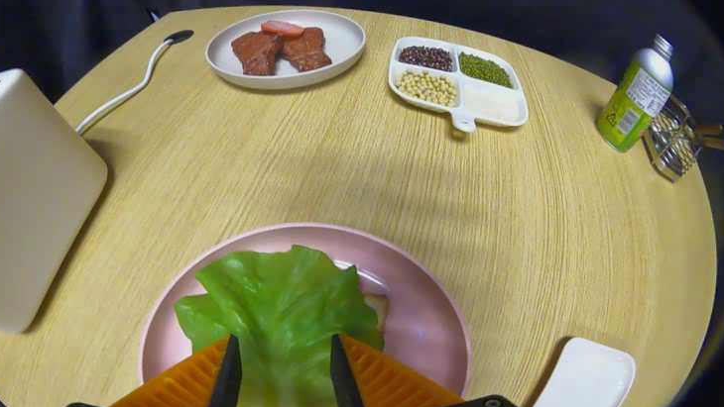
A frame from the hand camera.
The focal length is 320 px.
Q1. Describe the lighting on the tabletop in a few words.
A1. Bright, with a dark background

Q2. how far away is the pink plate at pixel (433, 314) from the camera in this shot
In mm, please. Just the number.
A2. 194

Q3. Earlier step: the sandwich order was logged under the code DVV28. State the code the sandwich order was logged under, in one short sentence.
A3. The sandwich order was logged under the code DVV28.

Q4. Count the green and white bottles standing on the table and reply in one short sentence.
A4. There is one green and white bottle on the table.

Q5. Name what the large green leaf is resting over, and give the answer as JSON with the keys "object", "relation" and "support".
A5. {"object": "green leaf", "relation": "on", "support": "pink plate"}

